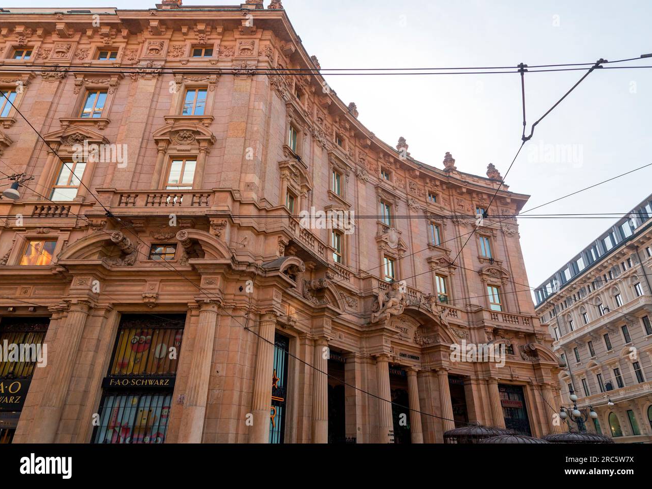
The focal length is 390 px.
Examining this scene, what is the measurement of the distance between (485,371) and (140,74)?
26.5m

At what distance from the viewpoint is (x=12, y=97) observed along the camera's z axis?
19732mm

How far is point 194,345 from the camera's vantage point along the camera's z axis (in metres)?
13.3

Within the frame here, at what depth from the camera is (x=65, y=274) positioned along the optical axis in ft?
46.9

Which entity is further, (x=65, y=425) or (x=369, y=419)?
(x=369, y=419)

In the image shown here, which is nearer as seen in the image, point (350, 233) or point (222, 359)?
point (222, 359)

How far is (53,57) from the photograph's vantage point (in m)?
20.9

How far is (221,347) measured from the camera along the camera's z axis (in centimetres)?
1352

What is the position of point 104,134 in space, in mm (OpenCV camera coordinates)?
(-10567, -5250, 18472)

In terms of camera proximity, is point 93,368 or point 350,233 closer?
point 93,368

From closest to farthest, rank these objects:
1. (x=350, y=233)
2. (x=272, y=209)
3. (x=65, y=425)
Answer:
(x=65, y=425) → (x=272, y=209) → (x=350, y=233)

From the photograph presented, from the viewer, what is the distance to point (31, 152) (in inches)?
700

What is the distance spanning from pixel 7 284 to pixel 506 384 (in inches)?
1091

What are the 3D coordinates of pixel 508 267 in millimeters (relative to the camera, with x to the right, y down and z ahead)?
(14451, 1795, 30660)

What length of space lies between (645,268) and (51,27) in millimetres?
53006

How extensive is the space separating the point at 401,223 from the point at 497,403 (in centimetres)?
1300

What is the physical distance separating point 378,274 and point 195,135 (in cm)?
1296

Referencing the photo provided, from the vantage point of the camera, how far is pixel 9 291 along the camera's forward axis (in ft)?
48.3

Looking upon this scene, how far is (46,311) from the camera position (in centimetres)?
1454

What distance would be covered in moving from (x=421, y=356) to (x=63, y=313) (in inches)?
732

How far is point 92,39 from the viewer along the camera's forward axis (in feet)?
69.8

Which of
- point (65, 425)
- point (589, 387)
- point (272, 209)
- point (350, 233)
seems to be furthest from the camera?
point (589, 387)

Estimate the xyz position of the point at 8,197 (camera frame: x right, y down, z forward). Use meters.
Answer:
(-10.55, -1.58, 12.92)
